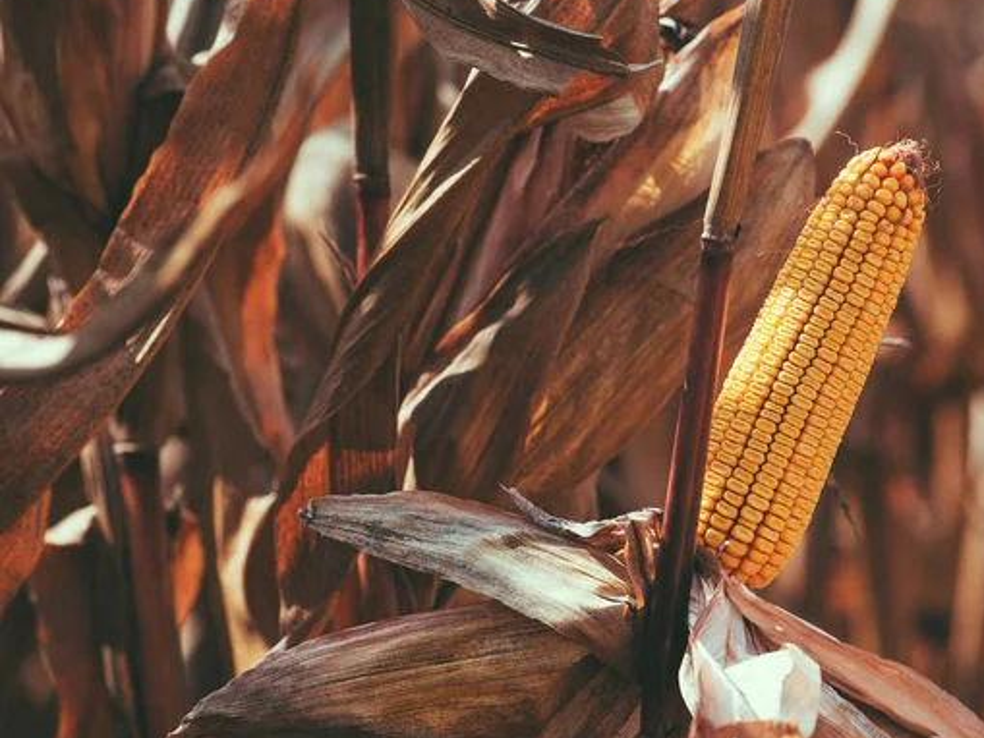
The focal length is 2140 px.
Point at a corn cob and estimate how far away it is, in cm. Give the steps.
Pixel: (807, 362)
Edge pixels: (725, 567), (903, 141)
Span in pixels = √((903 - 725)² + (567 - 141)²) = 462 px
Physical span ≈ 17.8 cm
Distance = focal length · physical span / span in pixels = 2140 · 17.8 / 462 = 82.5 cm
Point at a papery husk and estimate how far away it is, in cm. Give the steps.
Pixel: (492, 568)
Edge pixels: (321, 499), (631, 615)
Span in pixels = √((631 - 321)² + (615 - 499)²) = 331 px
Physical span ≈ 12.6 cm
Distance = focal length · physical span / span in pixels = 2140 · 12.6 / 331 = 81.5 cm
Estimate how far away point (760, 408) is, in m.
0.825
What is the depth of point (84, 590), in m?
1.010
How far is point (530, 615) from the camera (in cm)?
81.0
